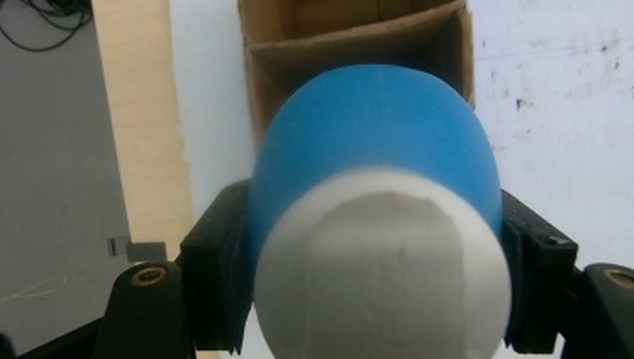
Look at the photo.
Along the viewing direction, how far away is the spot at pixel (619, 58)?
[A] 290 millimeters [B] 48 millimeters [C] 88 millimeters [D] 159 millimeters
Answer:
[A]
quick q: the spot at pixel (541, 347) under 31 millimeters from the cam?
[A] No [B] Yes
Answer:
[A]
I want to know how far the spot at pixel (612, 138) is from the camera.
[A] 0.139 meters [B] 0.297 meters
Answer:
[B]
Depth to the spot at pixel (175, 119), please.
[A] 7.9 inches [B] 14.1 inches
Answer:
[B]
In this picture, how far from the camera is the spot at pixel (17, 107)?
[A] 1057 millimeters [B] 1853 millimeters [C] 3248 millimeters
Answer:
[A]
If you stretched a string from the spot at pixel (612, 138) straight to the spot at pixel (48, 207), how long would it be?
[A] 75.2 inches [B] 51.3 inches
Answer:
[B]
